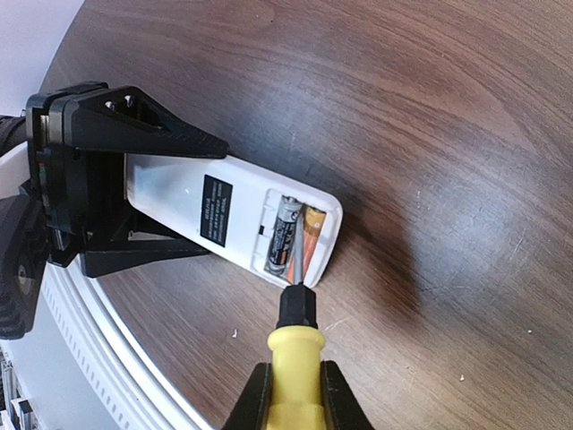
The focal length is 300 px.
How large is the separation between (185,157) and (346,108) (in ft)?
0.291

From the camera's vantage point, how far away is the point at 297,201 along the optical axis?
0.441ft

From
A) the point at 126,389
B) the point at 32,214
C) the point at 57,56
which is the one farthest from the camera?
the point at 57,56

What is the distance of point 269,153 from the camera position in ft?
0.577

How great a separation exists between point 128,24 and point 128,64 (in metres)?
0.066

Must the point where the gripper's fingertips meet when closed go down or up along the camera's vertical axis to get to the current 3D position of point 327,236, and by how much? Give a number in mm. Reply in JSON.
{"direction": "up", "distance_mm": 44}

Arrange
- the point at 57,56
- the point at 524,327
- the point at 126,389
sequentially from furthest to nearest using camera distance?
1. the point at 57,56
2. the point at 126,389
3. the point at 524,327

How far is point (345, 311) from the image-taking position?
0.153 metres

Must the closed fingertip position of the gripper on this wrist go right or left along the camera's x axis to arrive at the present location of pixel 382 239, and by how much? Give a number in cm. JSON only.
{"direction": "right", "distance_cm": 4.4}

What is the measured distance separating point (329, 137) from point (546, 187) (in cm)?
12.0

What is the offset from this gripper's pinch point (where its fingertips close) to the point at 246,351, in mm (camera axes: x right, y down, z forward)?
(-29, 32, 84)

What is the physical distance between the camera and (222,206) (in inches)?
5.78

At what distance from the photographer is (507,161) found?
0.123 meters

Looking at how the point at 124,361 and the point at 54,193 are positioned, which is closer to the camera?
the point at 54,193

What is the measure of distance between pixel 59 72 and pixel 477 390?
593 mm

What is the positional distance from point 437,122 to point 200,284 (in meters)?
0.172

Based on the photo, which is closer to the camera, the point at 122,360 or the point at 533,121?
the point at 533,121

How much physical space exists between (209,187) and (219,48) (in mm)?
122

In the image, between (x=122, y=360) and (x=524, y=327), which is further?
(x=122, y=360)

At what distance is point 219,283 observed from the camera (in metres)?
0.185

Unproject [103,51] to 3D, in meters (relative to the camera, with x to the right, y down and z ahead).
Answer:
(-0.222, -0.192, 0.277)

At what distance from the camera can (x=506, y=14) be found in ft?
0.393

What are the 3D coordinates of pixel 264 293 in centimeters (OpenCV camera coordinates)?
(-1.5, 4.6, 17.2)

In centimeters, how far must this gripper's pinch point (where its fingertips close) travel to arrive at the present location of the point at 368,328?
6.8

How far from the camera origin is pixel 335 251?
0.516 ft

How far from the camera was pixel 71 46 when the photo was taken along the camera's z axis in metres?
0.334

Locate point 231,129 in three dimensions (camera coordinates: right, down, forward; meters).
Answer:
(-0.038, -0.054, 0.188)
